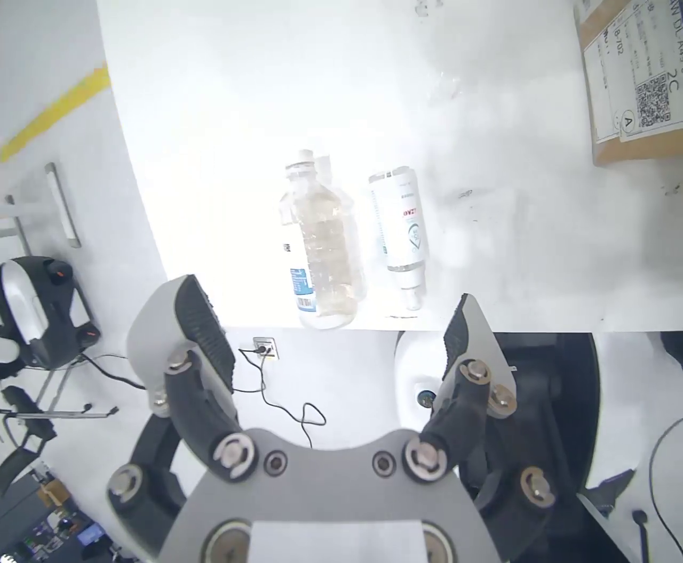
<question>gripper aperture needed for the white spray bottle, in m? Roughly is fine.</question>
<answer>0.04 m</answer>
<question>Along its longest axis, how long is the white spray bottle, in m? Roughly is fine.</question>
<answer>0.14 m</answer>
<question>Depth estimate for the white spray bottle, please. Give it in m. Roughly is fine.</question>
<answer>0.23 m</answer>
